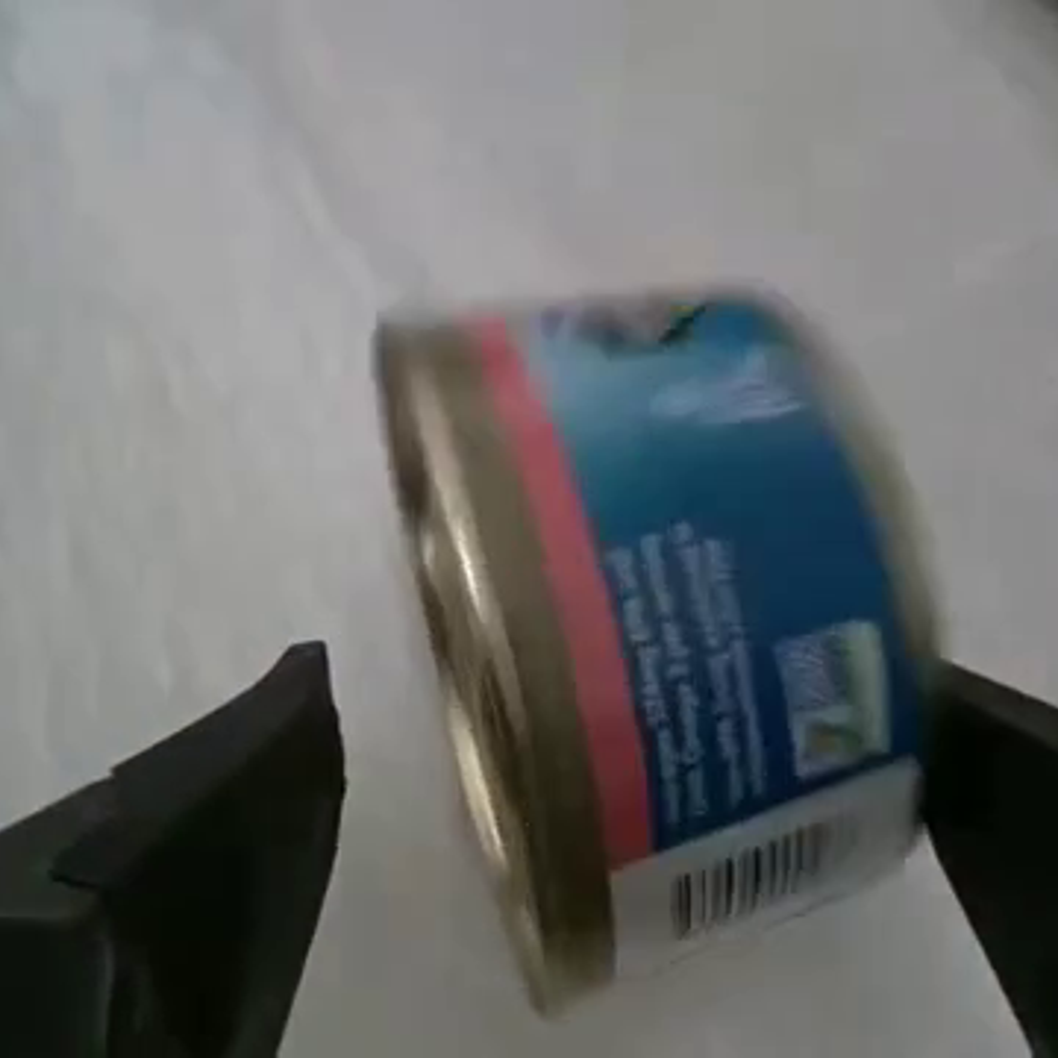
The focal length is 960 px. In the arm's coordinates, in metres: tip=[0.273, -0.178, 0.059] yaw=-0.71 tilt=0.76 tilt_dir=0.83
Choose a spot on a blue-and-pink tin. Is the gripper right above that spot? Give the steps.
Blue-and-pink tin: pixel (650, 636)
Spot straight below the gripper: (632, 697)
Gap right in the picture ≈ -0.002 m
Gap up in the picture ≈ -0.002 m
Picture right, in the arm's axes = (cos(yaw), sin(yaw)) = (cos(-0.71), sin(-0.71)) = (0.758, -0.652)
Picture up, in the arm's axes = (-sin(yaw), cos(yaw)) = (0.652, 0.758)
Move = gap right × picture right + gap up × picture up = -0.002 × (0.758, -0.652) + (-0.002) × (0.652, 0.758) = (-0.003, 0.000) m
Goal = tip + move = (0.273, -0.178) + (-0.003, 0.000) = (0.270, -0.178) m
Length of the move = √((-0.003)² + 0.000²) = 0.003 m
Lined up (within 0.02 m)? 0.003 < 0.02, so yes
